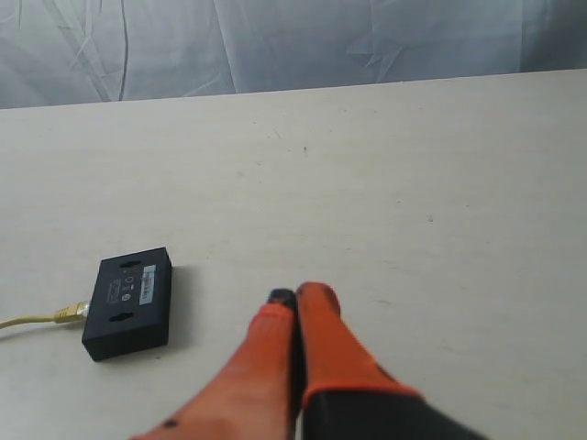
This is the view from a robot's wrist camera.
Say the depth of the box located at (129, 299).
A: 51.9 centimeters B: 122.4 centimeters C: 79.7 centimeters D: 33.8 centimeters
D
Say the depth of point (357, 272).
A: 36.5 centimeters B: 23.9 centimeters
A
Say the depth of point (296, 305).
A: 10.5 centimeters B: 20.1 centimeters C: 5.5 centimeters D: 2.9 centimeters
A
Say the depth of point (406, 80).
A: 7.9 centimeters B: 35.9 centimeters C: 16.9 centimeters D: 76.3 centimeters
D
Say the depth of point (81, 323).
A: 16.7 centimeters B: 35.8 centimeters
B
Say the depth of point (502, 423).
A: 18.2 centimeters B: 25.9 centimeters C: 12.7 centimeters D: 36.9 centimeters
B
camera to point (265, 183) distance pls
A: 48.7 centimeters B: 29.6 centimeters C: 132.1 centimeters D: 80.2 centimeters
A
